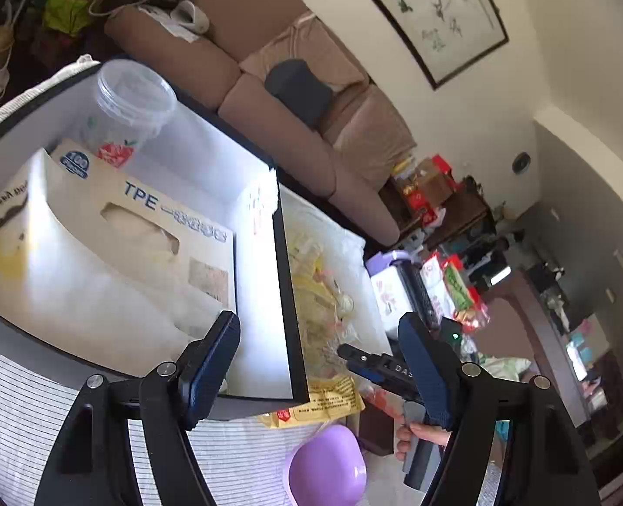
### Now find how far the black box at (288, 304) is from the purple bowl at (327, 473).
The distance from the purple bowl at (327, 473) to the black box at (288, 304) is 234mm.

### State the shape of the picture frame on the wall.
The picture frame is rectangular.

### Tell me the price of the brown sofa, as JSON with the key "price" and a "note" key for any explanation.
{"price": null, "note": "The price of the sofa can't be told from the photo."}

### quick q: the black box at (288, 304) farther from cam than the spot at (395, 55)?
no

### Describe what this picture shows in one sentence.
A black gripper reaches over a cluttered table with an open box, packaged items and a small dish, while a hand holds another device nearby and a brown sofa stands in the background.

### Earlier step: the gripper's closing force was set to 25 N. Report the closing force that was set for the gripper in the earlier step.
The gripper's closing force was set to 25 N.

